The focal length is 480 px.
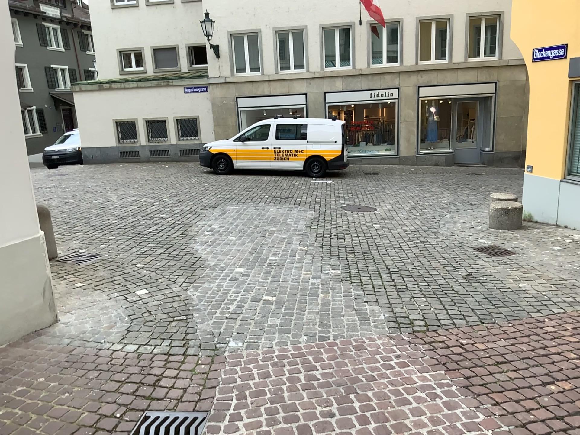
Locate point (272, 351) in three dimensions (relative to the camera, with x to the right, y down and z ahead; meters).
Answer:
(-0.10, 0.97, 3.50)

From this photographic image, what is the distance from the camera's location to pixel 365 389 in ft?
9.62

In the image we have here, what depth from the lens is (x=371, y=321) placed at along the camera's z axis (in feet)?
13.1

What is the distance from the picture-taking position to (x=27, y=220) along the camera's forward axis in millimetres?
3693

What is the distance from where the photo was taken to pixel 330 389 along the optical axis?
2.94 metres

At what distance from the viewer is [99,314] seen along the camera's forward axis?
4.07m

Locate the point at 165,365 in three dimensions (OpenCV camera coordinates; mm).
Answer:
(-814, 1000, 3279)

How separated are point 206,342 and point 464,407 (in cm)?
185

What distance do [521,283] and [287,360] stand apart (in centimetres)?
285

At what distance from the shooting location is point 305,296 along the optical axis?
14.9ft

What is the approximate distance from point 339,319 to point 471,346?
1050 mm

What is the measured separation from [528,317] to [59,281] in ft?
14.4

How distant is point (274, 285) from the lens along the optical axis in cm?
482

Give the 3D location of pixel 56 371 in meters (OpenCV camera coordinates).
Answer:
(-1.49, 1.01, 3.16)

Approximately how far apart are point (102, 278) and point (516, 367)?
12.6ft

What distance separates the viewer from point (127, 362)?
3295 millimetres

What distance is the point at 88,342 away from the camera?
3588 millimetres
